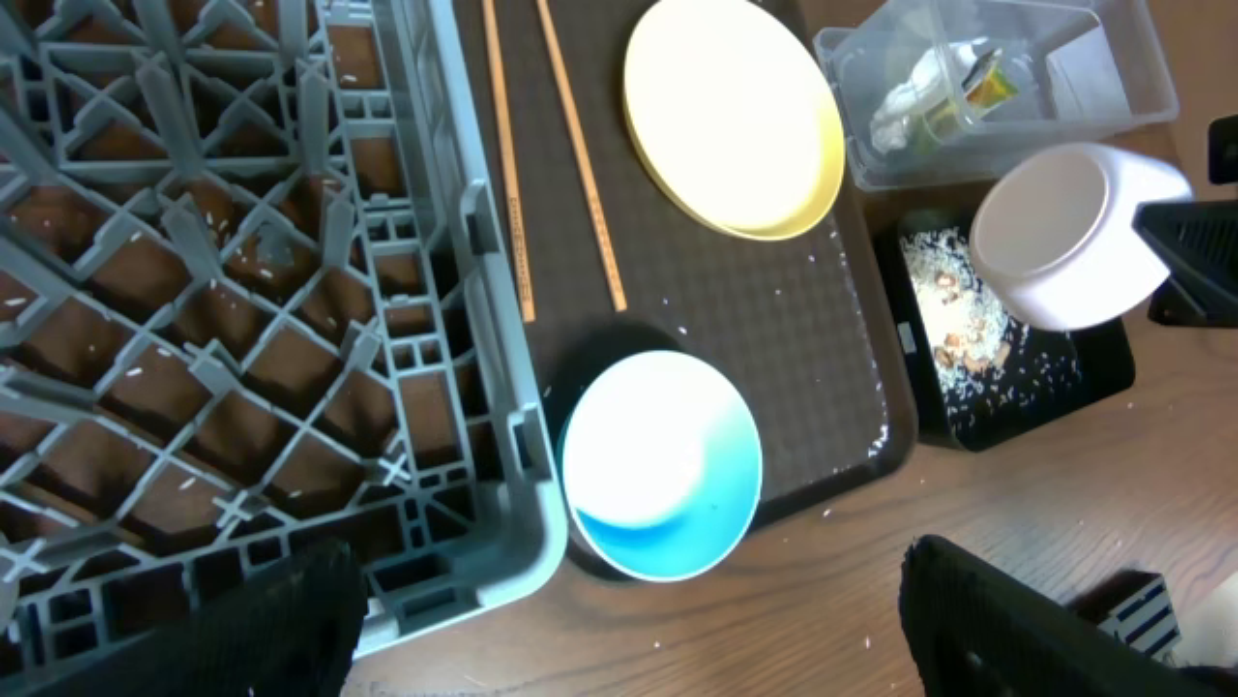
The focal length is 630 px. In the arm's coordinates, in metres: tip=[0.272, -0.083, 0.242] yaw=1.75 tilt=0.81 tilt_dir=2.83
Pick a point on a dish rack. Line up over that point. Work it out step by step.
Dish rack: at (267, 388)
Spot straight below the gripper: (402, 518)
Offset right in the picture ≈ -0.066 m
Offset up in the picture ≈ 0.059 m
Picture right, in the arm's axes = (cos(yaw), sin(yaw)) = (cos(1.75), sin(1.75)) = (-0.178, 0.984)
Picture up, in the arm's axes = (-sin(yaw), cos(yaw)) = (-0.984, -0.178)
Move = offset right · picture right + offset up · picture up = -0.066 · (-0.178, 0.984) + 0.059 · (-0.984, -0.178) = (-0.046, -0.075) m
Target = tip + move = (0.272, -0.083) + (-0.046, -0.075) = (0.226, -0.158) m
Distance to move = √((-0.046)² + (-0.075)²) = 0.088 m
Already lined up (within 0.02 m)? 0.088 ≥ 0.02, so no
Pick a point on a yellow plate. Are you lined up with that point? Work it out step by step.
Yellow plate: at (728, 99)
Spot straight below the gripper: (402, 518)
Offset right in the picture ≈ 0.198 m
Offset up in the picture ≈ 0.291 m
Picture right, in the arm's axes = (cos(yaw), sin(yaw)) = (cos(1.75), sin(1.75)) = (-0.178, 0.984)
Picture up, in the arm's axes = (-sin(yaw), cos(yaw)) = (-0.984, -0.178)
Move = offset right · picture right + offset up · picture up = 0.198 · (-0.178, 0.984) + 0.291 · (-0.984, -0.178) = (-0.322, 0.143) m
Target = tip + move = (0.272, -0.083) + (-0.322, 0.143) = (-0.050, 0.060) m
Distance to move = √((-0.322)² + 0.143²) = 0.352 m
Lined up (within 0.02 m)? 0.352 ≥ 0.02, so no
